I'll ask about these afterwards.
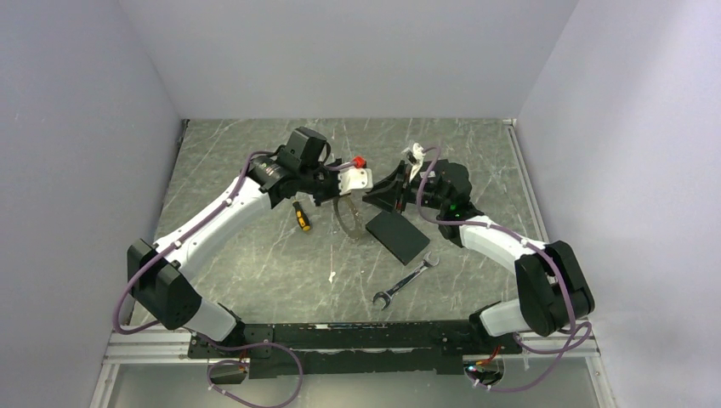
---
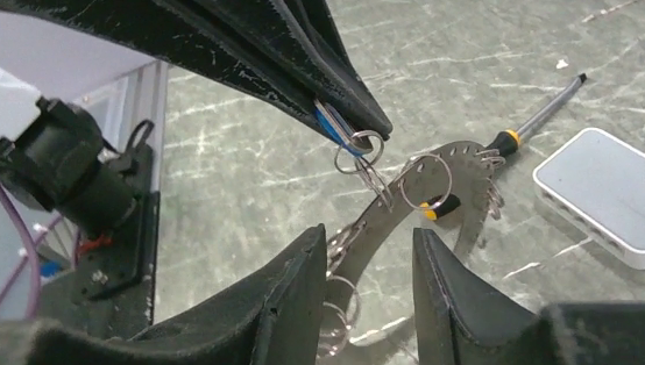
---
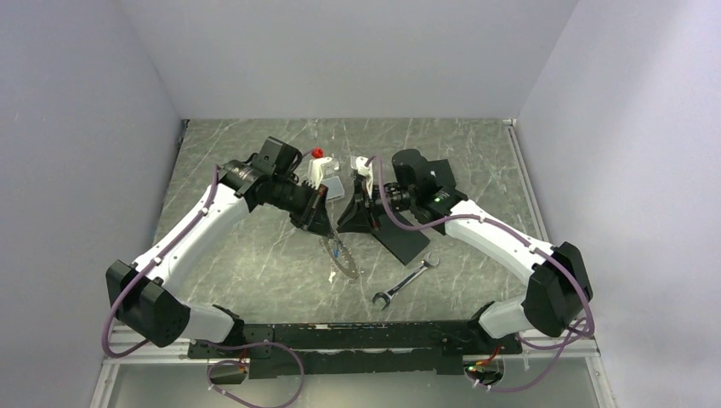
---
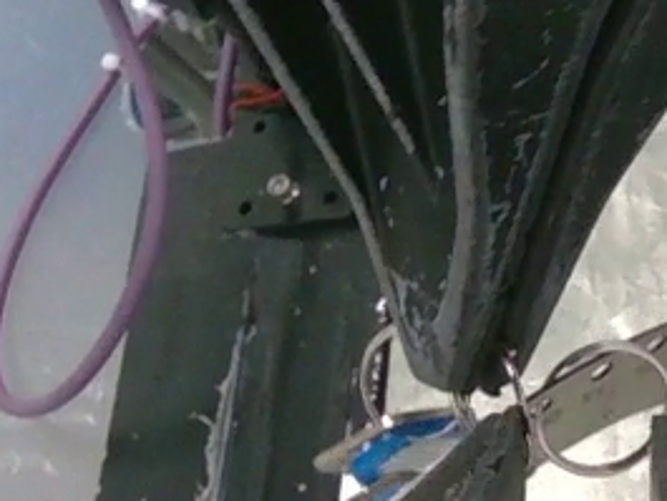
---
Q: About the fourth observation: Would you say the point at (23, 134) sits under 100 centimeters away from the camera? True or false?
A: True
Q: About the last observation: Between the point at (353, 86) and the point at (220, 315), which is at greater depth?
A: The point at (220, 315) is further.
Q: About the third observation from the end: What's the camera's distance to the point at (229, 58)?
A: Around 14.9 centimeters.
